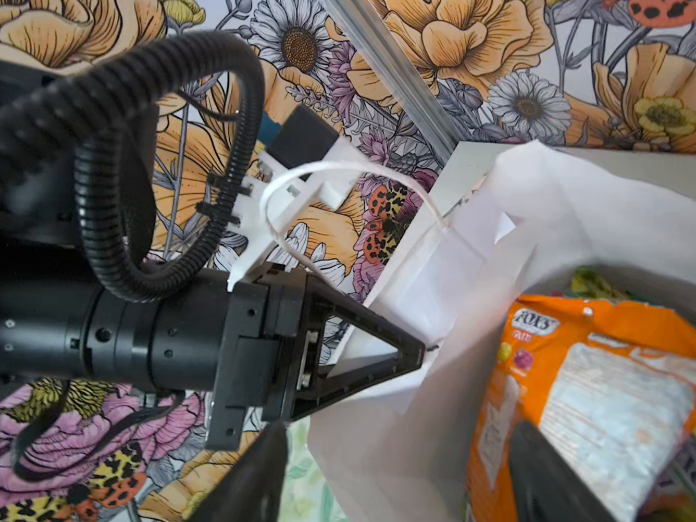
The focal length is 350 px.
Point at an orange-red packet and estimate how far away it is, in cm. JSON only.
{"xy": [607, 371], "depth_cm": 16.5}
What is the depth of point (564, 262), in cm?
24.8
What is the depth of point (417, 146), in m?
0.637
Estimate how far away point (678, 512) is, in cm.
16.2
